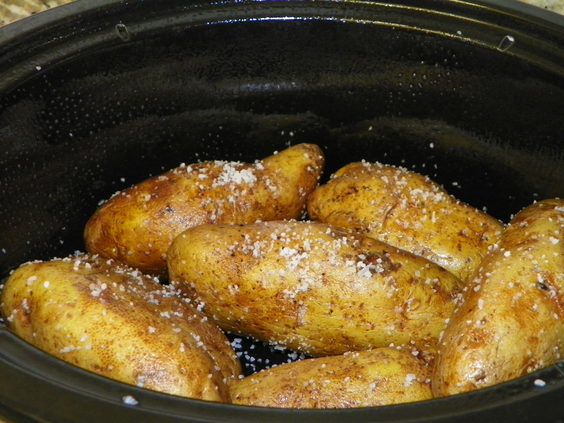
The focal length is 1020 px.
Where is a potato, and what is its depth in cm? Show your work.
Pixel: (313, 287)
Edges: (167, 261), (453, 308)
Apparent size = √((453 - 167)² + (308 - 261)²) = 290 px
Real size ≈ 12.5 cm
Depth = focal length × real size / apparent size = 1020 × 12.5 / 290 = 44.0 cm
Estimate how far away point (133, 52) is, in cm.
48.7
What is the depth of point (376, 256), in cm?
44.1
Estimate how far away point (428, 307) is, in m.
0.44
